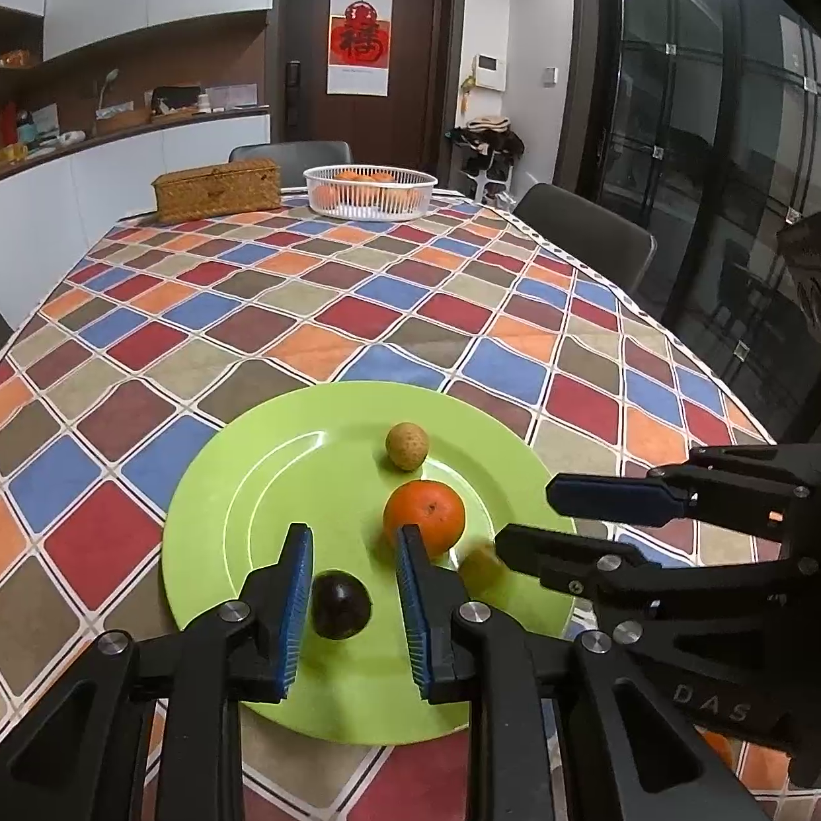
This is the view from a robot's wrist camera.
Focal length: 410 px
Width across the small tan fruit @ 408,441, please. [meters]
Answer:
0.026 meters or so.
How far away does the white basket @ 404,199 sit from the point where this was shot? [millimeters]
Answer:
Maybe 668 millimeters.
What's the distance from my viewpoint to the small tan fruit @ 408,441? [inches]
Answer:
Close to 9.2 inches.
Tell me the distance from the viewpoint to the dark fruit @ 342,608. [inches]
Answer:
5.9 inches or so.
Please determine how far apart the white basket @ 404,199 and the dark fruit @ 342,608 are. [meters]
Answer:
~0.730 meters
